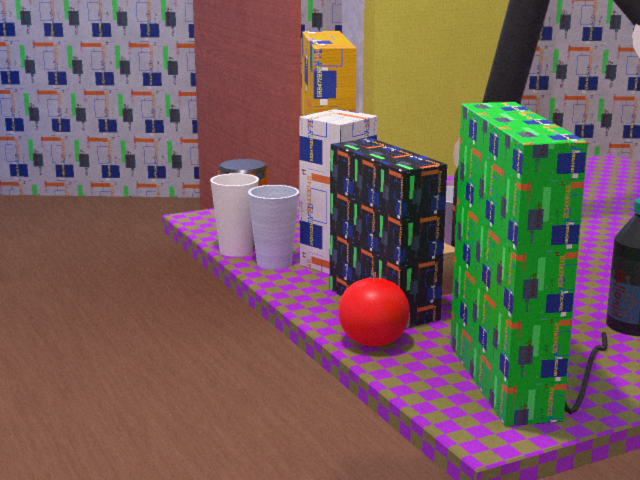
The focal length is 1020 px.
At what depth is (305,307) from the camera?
1273 mm

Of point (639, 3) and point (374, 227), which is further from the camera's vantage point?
point (639, 3)

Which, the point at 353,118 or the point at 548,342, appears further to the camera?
the point at 353,118

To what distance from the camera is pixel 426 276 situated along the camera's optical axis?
3.949ft

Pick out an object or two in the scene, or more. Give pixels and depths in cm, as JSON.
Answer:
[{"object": "box", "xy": [516, 257], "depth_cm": 93.1}]

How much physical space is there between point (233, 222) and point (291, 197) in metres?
0.109

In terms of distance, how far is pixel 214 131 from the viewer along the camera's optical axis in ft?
12.171

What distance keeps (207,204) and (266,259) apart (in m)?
2.520

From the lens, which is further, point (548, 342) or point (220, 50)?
point (220, 50)

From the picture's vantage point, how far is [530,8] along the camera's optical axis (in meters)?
1.391

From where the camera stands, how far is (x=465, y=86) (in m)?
3.205

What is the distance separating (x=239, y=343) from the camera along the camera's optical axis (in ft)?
10.304

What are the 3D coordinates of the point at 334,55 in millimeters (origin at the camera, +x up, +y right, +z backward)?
(252, 20, -1398)

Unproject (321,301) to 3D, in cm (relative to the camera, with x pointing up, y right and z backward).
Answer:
(-7.8, 0.2, -129.2)

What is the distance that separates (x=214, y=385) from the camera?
2869mm

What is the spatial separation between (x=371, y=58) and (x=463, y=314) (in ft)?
6.676

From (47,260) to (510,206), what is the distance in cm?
315.7

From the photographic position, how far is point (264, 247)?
1392mm
